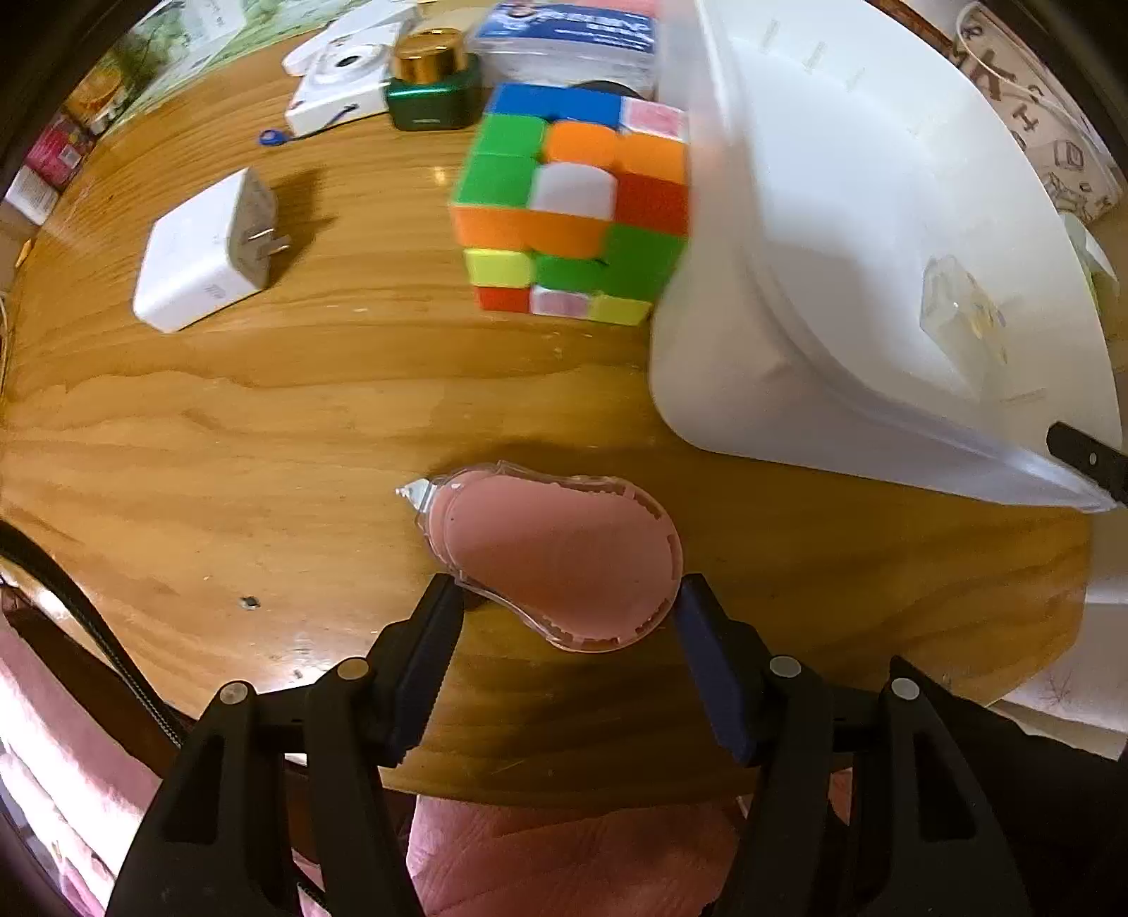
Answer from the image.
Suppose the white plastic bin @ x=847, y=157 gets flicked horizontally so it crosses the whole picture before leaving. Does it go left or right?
left

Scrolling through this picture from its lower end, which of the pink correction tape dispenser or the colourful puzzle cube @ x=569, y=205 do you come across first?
the pink correction tape dispenser

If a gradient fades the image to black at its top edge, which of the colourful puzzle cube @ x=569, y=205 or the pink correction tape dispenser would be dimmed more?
the colourful puzzle cube

